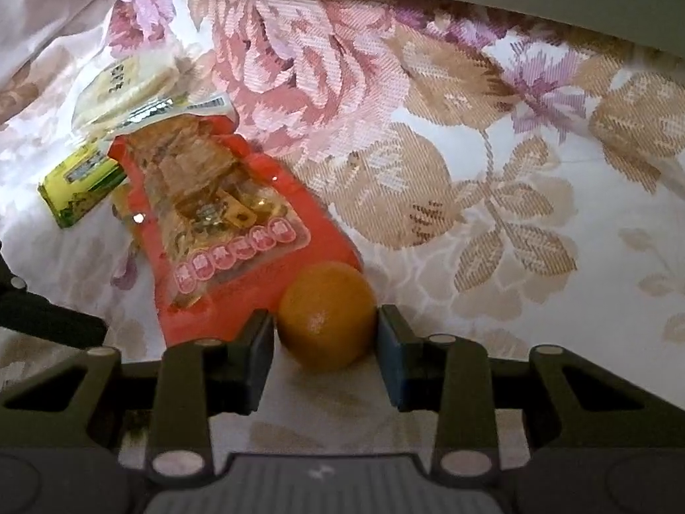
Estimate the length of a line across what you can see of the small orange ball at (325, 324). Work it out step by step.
True size: about 3.2 cm
Edges: (324, 371), (328, 262)
Size in the image = sqrt((328 - 324)^2 + (371 - 262)^2) = 109 px
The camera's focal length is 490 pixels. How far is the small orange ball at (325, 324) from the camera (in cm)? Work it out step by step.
Distance = focal length * true size / size in the image = 490 * 3.2 / 109 = 14.4 cm
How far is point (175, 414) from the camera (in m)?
0.07
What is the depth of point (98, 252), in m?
0.23
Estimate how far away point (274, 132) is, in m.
0.24
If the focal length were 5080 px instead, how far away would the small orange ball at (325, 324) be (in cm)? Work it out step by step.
Distance = focal length * true size / size in the image = 5080 * 3.2 / 109 = 149.1 cm
